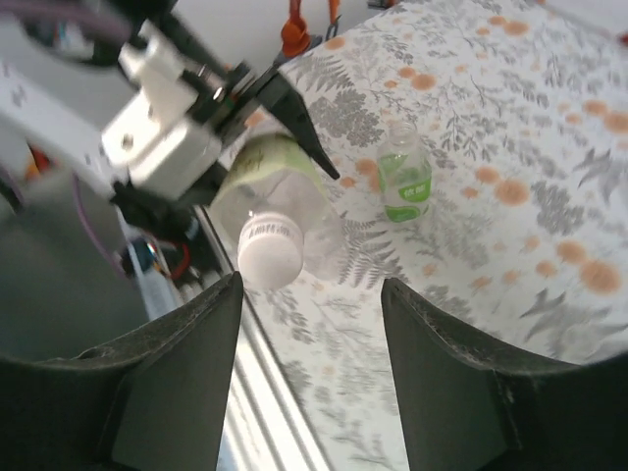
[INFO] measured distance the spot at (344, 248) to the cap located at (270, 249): 36.7 cm.
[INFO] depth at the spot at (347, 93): 68.7 cm.
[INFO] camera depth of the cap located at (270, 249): 17.1 cm.
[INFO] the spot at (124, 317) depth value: 55.0 cm.
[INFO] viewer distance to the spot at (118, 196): 46.4 cm.
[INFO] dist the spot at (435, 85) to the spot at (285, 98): 50.6 cm.
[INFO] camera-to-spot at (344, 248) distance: 53.2 cm.
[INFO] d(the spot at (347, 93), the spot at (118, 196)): 42.4 cm.
